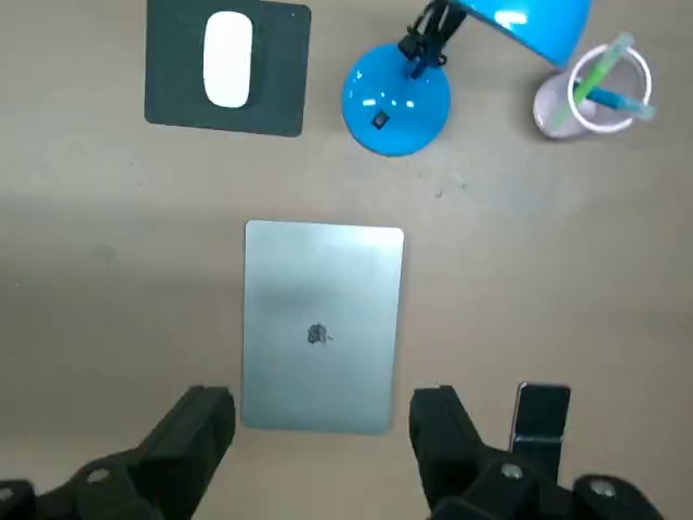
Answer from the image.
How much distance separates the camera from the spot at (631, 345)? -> 58.6cm
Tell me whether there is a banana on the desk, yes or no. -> No, there isn't.
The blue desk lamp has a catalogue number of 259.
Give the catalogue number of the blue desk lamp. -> 259
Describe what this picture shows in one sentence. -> A flat silver device with a logo lies on a plain desk, with a white mouse on a dark mat, a blue lamp and a cup of pens beyond it, and black gripper fingers at the bottom edge.
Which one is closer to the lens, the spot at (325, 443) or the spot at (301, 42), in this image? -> The spot at (301, 42)
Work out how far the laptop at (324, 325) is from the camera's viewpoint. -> 58.6cm
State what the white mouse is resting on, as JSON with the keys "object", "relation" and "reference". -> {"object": "white mouse", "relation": "on", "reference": "dark mouse pad"}
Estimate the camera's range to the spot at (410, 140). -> 53.8cm
